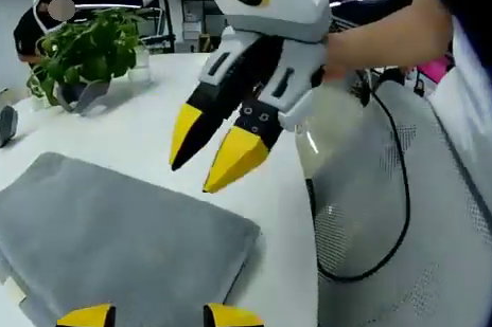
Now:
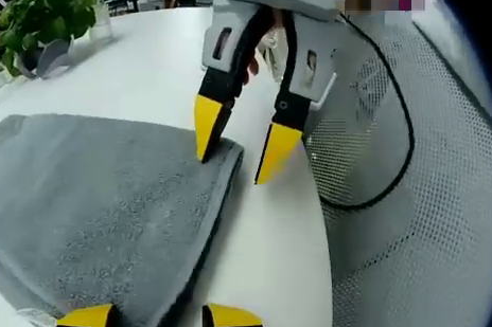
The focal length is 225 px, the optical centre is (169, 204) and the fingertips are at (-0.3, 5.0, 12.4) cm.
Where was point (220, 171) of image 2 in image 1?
[241, 243]
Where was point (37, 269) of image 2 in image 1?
[69, 303]
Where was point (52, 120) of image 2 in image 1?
[91, 170]
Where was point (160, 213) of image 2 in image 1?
[187, 270]
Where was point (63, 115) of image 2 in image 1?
[102, 168]
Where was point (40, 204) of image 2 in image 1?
[76, 248]
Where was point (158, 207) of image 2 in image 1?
[186, 265]
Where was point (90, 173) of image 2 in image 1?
[128, 231]
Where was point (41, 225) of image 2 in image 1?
[76, 268]
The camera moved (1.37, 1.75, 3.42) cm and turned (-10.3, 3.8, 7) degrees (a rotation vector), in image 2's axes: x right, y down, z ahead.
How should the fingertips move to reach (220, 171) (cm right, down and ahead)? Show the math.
Match in image 1: (241, 243)
Lens distortion: too large to triangulate
Estimated depth ≈ 16.4 cm
Right of the camera = (x − centre x) × depth ÷ focal length = (220 − 169) × 16.4 ÷ 225 = 3.7 cm
Down from the camera = (y − centre y) × depth ÷ focal length = (171 − 204) × 16.4 ÷ 225 = -2.4 cm
Offset = (right, down, depth) − fingertips = (3.7, -2.4, 16.4) − (-0.3, 5.0, 12.4) = (4.0, -7.4, 4.0) cm
Would closing now pinch that exact spot? no
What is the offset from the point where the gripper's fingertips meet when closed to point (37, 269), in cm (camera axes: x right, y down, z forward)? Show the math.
Match in image 1: (69, 303)
Lens distortion: too large to triangulate
Estimated depth ≈ 13.1 cm
Right of the camera ≈ -9.0 cm
Down from the camera ≈ 4.4 cm
Offset = (right, down, depth) − fingertips = (-9.0, 4.4, 13.1) − (-0.3, 5.0, 12.4) = (-8.7, -0.6, 0.7) cm
Would closing now pinch that exact spot? no
